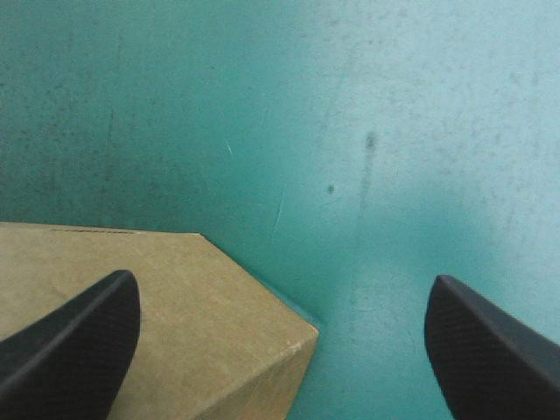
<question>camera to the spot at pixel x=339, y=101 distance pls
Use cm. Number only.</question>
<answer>26.5</answer>
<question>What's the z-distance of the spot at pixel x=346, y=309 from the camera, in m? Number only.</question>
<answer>0.266</answer>
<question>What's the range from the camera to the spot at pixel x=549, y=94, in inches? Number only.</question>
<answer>9.0</answer>
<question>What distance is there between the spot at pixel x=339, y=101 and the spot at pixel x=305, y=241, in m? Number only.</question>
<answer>0.090</answer>
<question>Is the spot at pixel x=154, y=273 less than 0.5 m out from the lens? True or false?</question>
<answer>True</answer>
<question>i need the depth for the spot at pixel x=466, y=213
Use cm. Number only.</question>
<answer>24.2</answer>
